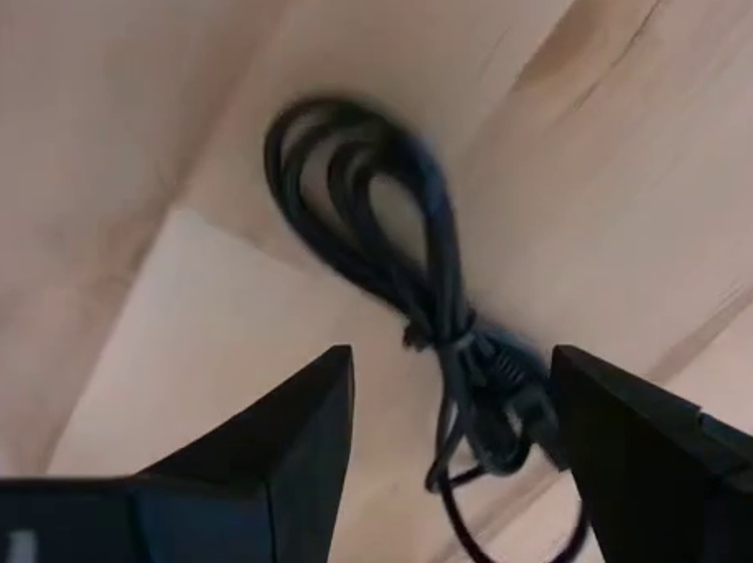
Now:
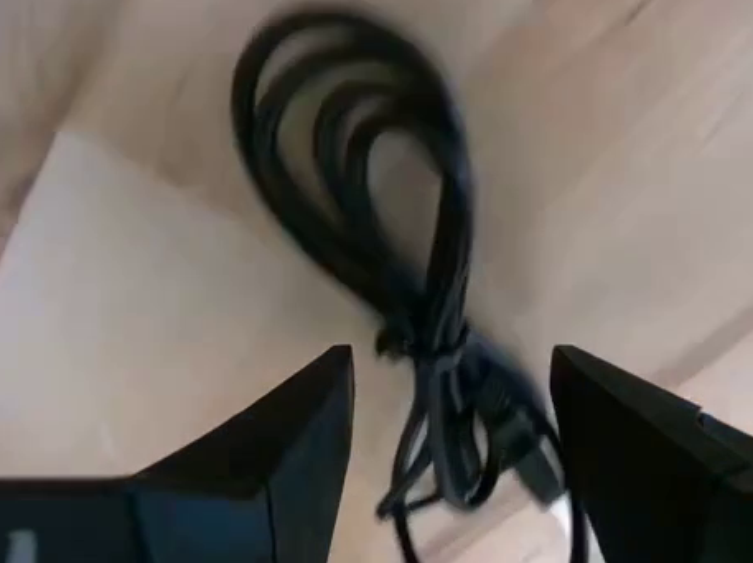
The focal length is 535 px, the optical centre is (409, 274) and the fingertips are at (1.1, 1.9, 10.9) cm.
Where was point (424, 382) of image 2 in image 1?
[446, 364]
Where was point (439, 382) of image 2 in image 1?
[457, 363]
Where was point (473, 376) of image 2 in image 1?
[487, 355]
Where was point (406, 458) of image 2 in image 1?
[444, 431]
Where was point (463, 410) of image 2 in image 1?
[486, 385]
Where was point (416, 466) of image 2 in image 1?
[451, 438]
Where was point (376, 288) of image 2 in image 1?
[397, 295]
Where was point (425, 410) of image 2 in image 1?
[452, 387]
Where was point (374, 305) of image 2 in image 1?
[399, 308]
